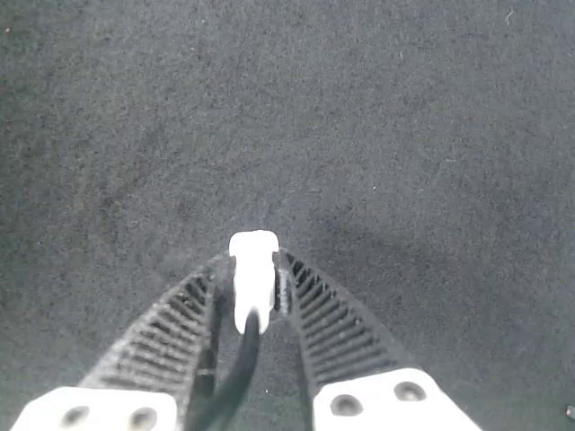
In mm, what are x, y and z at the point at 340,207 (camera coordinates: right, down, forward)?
(26, -1, 184)

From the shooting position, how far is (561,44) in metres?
0.197

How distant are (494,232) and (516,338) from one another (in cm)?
4.9

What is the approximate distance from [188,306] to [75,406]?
33mm

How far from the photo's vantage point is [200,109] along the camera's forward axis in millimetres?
183

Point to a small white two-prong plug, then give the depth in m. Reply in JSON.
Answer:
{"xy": [252, 274], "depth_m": 0.119}

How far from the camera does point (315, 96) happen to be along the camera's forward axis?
0.613ft

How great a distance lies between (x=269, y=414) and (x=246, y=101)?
138 millimetres

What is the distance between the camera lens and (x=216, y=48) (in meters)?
0.185

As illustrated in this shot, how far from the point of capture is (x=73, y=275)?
17.4cm

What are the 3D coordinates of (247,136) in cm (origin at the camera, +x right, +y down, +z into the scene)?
(-1.6, -3.3, 18.3)

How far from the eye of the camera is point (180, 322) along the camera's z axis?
0.096 m

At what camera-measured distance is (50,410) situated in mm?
71

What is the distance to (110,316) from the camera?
6.86 inches

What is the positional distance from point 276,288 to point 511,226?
12.8 cm
